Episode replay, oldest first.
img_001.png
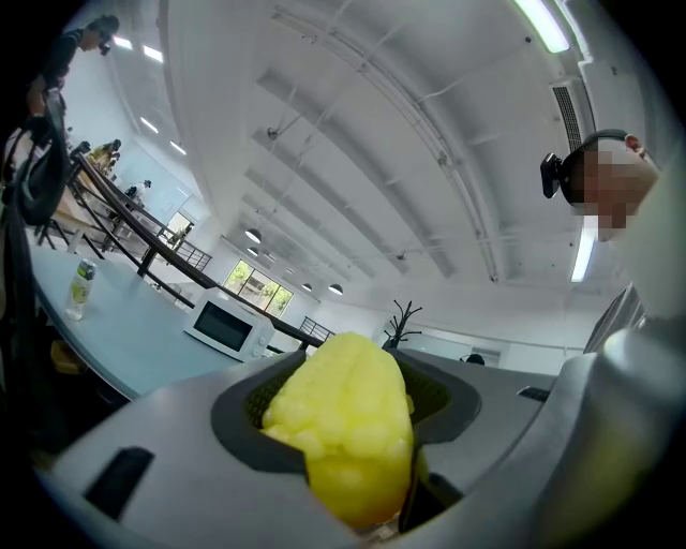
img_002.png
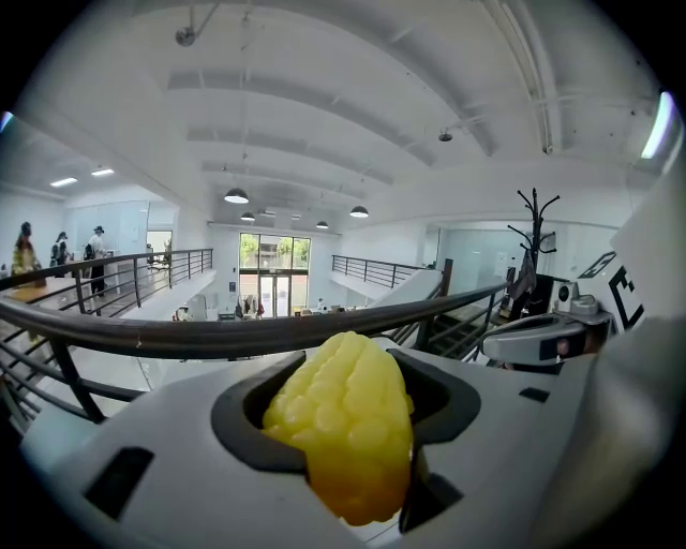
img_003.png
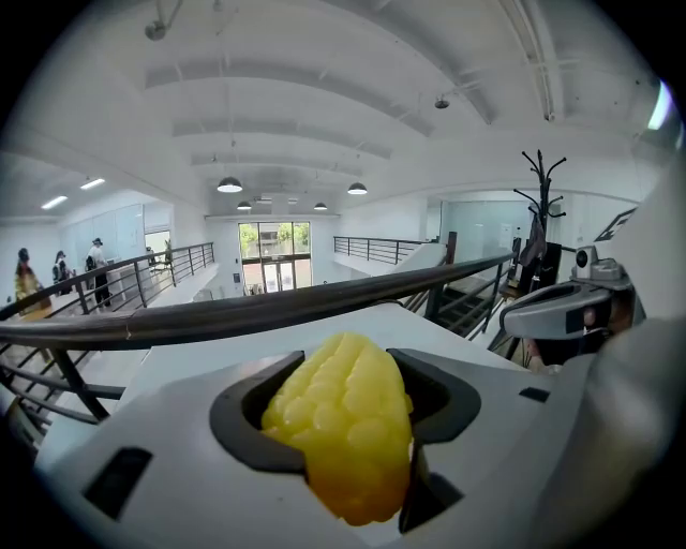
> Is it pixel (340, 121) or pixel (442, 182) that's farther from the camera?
Pixel (442, 182)
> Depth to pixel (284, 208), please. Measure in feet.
18.6 ft
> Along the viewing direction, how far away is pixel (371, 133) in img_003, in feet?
10.5 ft
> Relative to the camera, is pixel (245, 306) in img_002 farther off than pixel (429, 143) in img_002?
Yep
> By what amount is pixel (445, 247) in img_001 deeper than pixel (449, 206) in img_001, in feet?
2.4 ft
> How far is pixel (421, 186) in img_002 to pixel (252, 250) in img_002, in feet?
22.7 ft
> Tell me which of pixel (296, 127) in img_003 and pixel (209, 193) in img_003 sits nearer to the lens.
Pixel (296, 127) in img_003
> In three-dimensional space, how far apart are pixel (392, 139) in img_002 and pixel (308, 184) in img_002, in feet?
9.7 ft
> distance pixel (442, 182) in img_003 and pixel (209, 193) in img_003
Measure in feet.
25.4 ft
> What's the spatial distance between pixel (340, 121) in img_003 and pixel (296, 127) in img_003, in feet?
3.3 ft
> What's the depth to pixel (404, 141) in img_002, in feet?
9.3 ft
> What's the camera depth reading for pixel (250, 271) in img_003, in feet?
22.1 ft
